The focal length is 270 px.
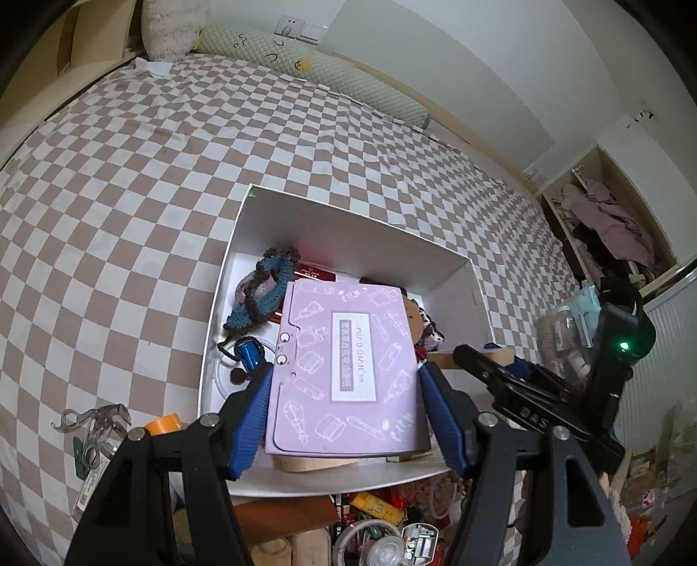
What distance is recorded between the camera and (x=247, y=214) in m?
0.267

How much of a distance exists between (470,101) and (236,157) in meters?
1.016

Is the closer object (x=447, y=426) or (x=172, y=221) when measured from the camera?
(x=447, y=426)

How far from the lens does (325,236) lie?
308 millimetres

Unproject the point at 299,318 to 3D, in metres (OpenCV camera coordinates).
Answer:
(-0.023, 0.010, 0.130)

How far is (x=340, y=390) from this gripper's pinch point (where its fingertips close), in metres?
0.024

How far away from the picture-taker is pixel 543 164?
103.1 cm

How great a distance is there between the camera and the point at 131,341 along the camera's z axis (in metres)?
0.215

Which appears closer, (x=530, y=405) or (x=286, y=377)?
(x=286, y=377)

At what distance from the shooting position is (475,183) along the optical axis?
818 mm

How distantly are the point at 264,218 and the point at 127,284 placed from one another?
183 mm

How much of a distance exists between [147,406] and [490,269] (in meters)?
0.714

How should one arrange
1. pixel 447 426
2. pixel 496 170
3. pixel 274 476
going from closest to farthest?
pixel 447 426, pixel 274 476, pixel 496 170

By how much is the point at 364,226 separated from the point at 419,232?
0.842ft

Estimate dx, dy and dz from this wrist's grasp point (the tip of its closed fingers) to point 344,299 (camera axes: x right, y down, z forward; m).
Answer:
(-0.001, -0.034, 0.011)

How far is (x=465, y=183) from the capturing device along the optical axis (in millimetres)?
773

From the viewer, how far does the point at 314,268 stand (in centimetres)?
35.5

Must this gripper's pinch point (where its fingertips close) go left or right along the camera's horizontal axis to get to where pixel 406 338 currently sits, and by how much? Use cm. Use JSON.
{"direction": "right", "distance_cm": 3.0}

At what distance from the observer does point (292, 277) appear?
30.4cm

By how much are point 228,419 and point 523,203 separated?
1.395 meters

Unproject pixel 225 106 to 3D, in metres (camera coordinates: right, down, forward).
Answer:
(-0.264, -0.421, 0.432)

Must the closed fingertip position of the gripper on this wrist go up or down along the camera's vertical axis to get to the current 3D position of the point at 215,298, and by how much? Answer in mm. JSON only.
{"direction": "up", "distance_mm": 35}

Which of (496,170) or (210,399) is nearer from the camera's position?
(210,399)

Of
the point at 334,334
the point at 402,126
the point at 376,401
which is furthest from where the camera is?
the point at 402,126

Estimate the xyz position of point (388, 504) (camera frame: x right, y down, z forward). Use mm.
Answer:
(49, 240, 239)

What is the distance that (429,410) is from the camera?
98 millimetres

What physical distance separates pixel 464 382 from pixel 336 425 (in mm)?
267
